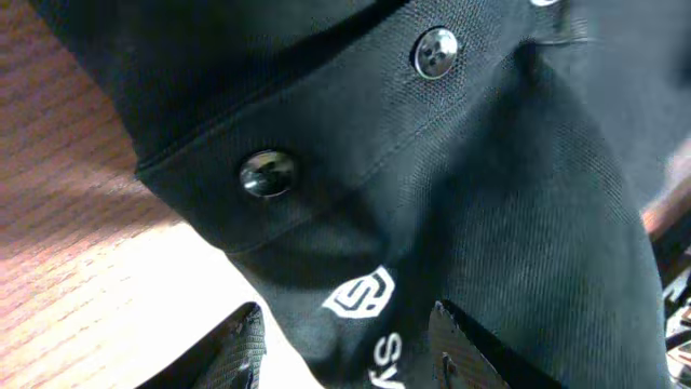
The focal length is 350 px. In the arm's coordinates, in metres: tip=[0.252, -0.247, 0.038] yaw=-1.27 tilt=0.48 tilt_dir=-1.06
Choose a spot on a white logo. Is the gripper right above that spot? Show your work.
White logo: at (362, 292)
Where the gripper would land: (334, 306)
Offset right in the picture ≈ 0.008 m
Offset up in the picture ≈ 0.003 m
Picture right, in the arm's axes = (cos(yaw), sin(yaw)) = (cos(-1.27), sin(-1.27)) = (0.296, -0.955)
Picture up, in the arm's axes = (-sin(yaw), cos(yaw)) = (0.955, 0.296)
Move = offset right × picture right + offset up × picture up = 0.008 × (0.296, -0.955) + 0.003 × (0.955, 0.296) = (0.005, -0.007) m
New position = tip + move = (0.252, -0.247) + (0.005, -0.007) = (0.257, -0.254) m
Length of the move = √(0.005² + (-0.007)²) = 0.009 m
Lined up (within 0.02 m)? 0.009 < 0.02, so yes
